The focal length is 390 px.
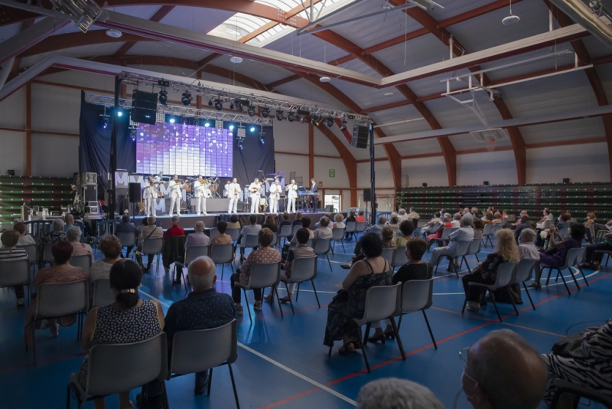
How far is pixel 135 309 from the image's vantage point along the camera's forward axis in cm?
243

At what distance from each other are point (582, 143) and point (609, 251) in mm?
11779

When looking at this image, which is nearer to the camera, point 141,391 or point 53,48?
point 141,391

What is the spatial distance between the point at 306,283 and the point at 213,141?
521 inches

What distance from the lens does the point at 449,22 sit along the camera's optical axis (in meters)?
13.3

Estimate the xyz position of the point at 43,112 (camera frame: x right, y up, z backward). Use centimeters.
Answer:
(-1070, 376, -1573)

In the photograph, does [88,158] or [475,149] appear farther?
[475,149]

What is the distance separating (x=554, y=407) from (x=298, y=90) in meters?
20.2

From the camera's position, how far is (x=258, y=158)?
2025 cm

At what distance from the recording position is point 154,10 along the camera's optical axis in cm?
1172

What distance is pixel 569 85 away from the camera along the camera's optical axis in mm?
15031

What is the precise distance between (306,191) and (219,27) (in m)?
8.01

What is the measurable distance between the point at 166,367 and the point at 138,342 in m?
0.32

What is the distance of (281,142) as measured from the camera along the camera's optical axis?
22.6 m

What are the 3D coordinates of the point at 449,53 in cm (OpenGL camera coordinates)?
(567, 598, -1527)

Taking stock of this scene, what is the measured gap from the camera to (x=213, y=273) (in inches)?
112

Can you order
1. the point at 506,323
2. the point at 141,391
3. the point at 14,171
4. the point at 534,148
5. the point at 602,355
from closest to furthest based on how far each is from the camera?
the point at 602,355
the point at 141,391
the point at 506,323
the point at 14,171
the point at 534,148

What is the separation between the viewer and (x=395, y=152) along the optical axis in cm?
2348

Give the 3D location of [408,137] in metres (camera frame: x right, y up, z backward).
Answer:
(5.32, 3.49, -20.12)

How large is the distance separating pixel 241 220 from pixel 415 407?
45.4 feet

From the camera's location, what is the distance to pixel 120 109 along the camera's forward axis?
15094 mm

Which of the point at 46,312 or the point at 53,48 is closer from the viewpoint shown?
the point at 46,312

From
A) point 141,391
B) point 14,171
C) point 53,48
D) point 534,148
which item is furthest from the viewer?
point 534,148
